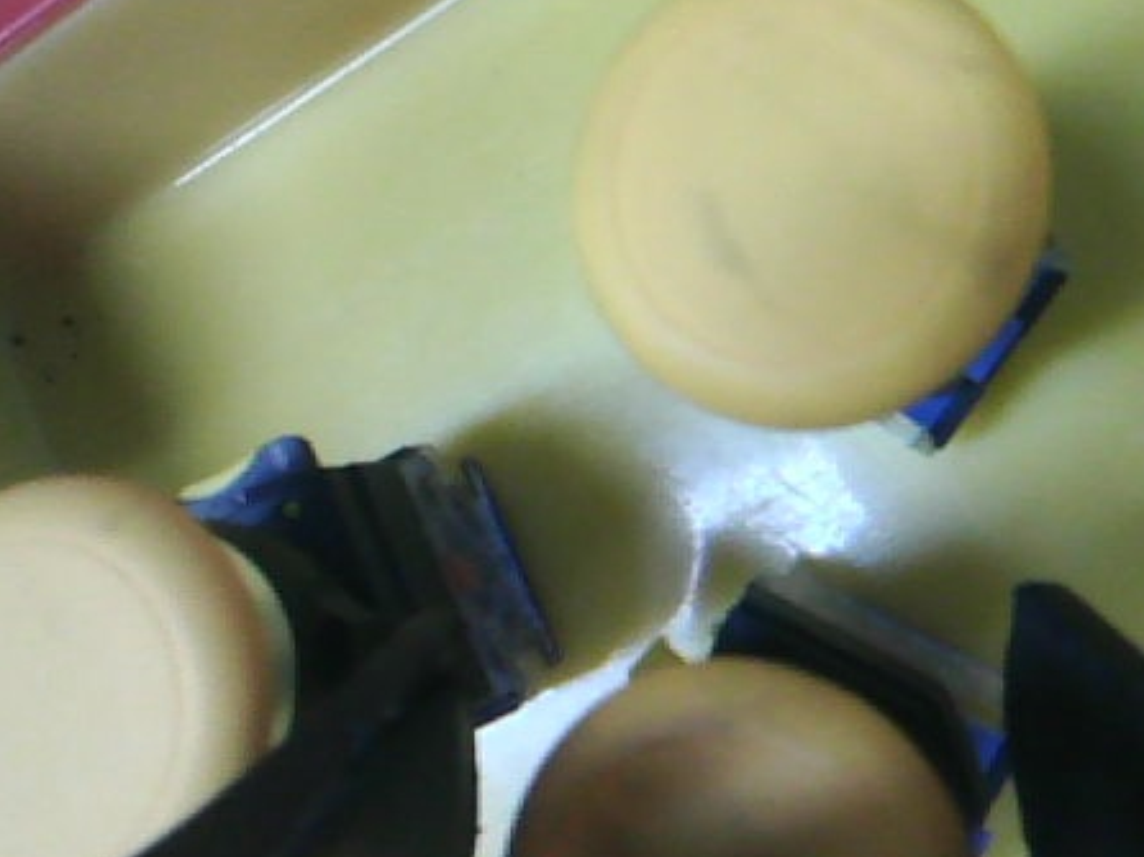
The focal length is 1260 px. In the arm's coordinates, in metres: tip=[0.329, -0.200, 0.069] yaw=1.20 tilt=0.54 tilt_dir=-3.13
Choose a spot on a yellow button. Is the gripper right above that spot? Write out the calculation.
Yellow button: pixel (811, 183)
Where the gripper would land: (757, 699)
Gap right in the image ≈ 0.010 m
Gap up in the image ≈ 0.043 m
Image right, in the arm's axes = (cos(yaw), sin(yaw)) = (cos(1.20), sin(1.20)) = (0.362, 0.932)
Image up, in the arm's axes = (-sin(yaw), cos(yaw)) = (-0.932, 0.362)
Move = gap right * image right + gap up * image up = 0.010 * (0.362, 0.932) + 0.043 * (-0.932, 0.362) = (-0.036, 0.025) m
Goal = tip + move = (0.329, -0.200) + (-0.036, 0.025) = (0.293, -0.175) m
Length of the move = sqrt((-0.036)^2 + 0.025^2) = 0.044 m
Lined up (within 0.02 m)? 0.044 >= 0.02, so no
